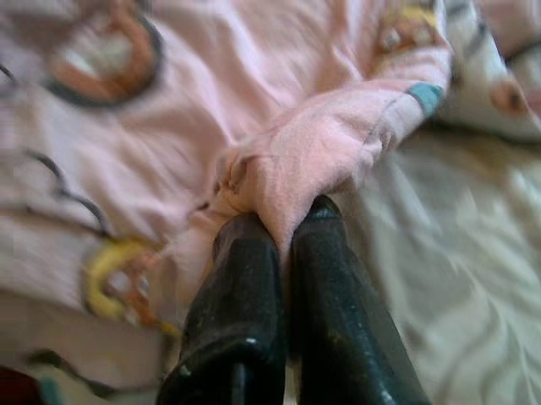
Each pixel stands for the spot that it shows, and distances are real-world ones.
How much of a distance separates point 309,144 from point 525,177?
0.686ft

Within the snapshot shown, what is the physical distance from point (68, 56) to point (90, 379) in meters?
0.213

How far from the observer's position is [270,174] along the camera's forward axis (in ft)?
0.268

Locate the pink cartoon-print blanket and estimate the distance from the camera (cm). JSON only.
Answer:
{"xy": [194, 109], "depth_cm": 21.7}

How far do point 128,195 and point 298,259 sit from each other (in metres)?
0.159

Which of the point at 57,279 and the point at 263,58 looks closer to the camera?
the point at 57,279

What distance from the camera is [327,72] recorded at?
24.0 cm

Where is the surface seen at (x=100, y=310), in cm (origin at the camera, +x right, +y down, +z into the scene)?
(-9.5, 6.3, 19.1)

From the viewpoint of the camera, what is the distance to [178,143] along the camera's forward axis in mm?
219

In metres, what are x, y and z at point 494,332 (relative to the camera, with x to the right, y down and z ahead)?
(0.122, 0.072, 0.183)

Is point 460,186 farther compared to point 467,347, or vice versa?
point 460,186

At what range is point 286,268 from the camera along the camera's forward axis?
69mm

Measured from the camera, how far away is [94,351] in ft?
0.710

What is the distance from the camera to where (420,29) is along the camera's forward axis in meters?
0.223

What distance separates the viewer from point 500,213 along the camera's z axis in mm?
216

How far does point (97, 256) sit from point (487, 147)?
0.266 metres

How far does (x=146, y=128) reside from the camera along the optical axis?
0.217 metres
